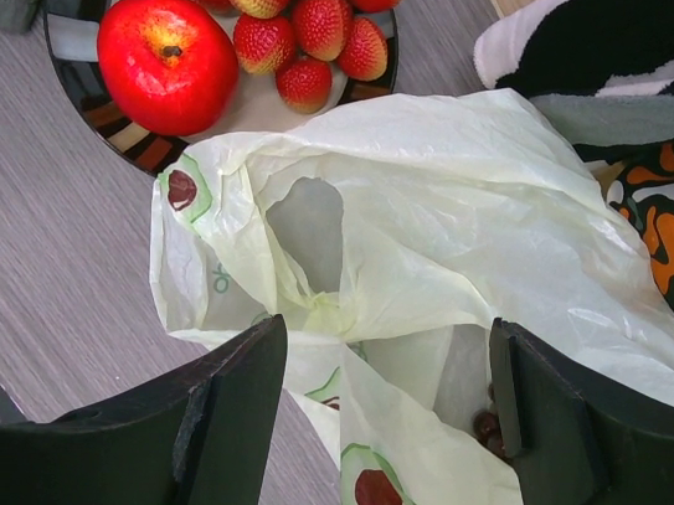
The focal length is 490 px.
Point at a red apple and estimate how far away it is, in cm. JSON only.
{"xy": [168, 62], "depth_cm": 26.6}
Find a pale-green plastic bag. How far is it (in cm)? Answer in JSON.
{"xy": [472, 214], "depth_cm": 27.7}
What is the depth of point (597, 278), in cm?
26.4
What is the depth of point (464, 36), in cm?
39.1
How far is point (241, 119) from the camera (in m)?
0.34
